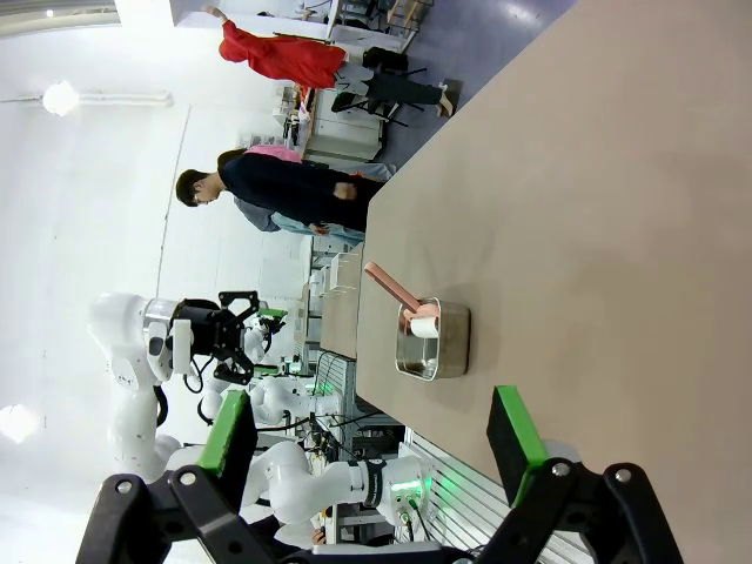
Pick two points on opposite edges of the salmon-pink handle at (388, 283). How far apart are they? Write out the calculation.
Real span: about 10.9 cm
Opposite edges: (366, 264), (417, 308)
Apparent span = sqrt((417 - 366)^2 + (308 - 264)^2) = 67 px
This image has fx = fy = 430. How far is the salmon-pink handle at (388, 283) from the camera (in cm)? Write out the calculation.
Distance from the camera = focal length * real span / apparent span = 430 * 10.9 / 67 = 70.0 cm
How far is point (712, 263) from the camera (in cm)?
25.8
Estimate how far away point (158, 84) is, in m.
4.493
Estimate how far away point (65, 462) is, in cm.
392.1
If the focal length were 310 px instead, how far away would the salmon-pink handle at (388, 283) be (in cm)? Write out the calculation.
Distance from the camera = focal length * real span / apparent span = 310 * 10.9 / 67 = 50.4 cm
